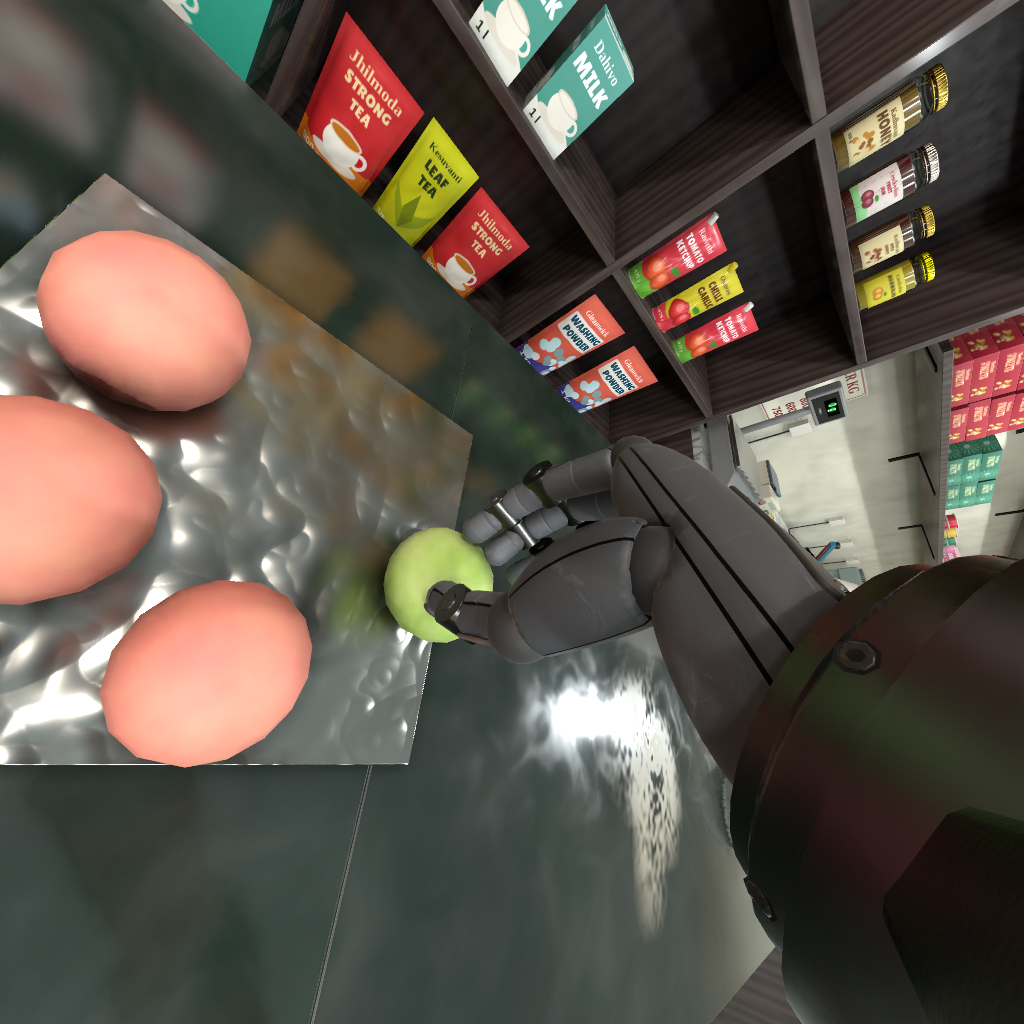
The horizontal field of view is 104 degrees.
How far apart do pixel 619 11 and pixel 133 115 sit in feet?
3.685

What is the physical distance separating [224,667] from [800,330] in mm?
1643

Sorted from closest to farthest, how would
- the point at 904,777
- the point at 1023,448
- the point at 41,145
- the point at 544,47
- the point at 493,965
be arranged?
the point at 904,777
the point at 41,145
the point at 493,965
the point at 544,47
the point at 1023,448

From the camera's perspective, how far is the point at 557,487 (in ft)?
0.456

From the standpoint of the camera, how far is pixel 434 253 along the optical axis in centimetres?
99.7

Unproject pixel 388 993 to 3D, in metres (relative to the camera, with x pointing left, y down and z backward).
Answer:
(0.045, 0.176, -0.145)

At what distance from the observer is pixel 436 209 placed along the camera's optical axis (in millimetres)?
908

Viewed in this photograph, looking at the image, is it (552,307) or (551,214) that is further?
(551,214)

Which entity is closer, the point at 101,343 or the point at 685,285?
the point at 101,343

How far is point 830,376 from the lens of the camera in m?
1.149

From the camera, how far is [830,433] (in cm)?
180.9

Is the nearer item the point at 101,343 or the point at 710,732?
the point at 710,732

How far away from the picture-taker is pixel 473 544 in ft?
0.542

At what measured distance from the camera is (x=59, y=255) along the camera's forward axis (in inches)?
3.83

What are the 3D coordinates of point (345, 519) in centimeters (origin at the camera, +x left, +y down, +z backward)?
(7.1, 0.3, -16.9)

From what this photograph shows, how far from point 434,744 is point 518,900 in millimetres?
95

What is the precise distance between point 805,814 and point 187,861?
16.0 centimetres

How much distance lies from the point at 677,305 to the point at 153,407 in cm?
117.6

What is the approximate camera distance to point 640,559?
0.078 meters

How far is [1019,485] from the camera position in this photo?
198.2cm

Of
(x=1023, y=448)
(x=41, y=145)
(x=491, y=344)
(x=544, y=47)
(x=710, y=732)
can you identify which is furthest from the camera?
(x=1023, y=448)

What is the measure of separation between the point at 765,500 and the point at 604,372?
3.110 ft

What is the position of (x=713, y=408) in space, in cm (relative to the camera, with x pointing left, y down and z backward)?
(-68.9, -35.4, -135.9)
